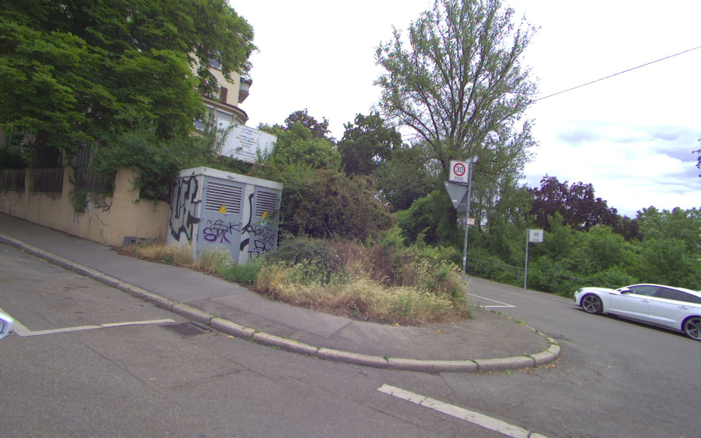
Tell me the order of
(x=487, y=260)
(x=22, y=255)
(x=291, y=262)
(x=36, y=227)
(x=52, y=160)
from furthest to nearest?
(x=487, y=260), (x=52, y=160), (x=36, y=227), (x=22, y=255), (x=291, y=262)

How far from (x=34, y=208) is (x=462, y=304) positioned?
1481cm

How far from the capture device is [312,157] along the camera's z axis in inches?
522

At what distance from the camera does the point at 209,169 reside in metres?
9.50

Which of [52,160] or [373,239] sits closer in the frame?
[373,239]

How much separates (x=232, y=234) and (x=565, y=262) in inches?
662

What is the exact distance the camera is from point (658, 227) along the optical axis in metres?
54.4

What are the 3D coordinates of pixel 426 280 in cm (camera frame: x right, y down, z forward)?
(161, 106, 773)

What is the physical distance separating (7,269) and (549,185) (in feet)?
135

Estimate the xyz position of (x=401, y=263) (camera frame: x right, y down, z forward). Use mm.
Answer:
(1124, 764, 8167)

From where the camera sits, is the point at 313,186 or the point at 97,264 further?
the point at 313,186

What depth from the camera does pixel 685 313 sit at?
10532mm

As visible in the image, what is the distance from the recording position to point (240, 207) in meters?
10.2

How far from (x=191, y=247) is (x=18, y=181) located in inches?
409

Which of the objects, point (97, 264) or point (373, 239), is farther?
point (373, 239)

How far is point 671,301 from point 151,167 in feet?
51.7

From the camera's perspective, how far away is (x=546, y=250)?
19.5 m

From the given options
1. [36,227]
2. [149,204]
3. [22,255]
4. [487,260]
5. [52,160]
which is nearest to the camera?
[22,255]

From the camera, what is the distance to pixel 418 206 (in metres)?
31.0

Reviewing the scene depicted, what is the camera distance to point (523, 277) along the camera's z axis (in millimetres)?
18835

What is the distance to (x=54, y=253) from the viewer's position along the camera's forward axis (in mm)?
8583

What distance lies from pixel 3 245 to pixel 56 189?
11.4 feet

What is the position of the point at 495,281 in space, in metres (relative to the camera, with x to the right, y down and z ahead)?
(8.08, 2.83, 20.27)
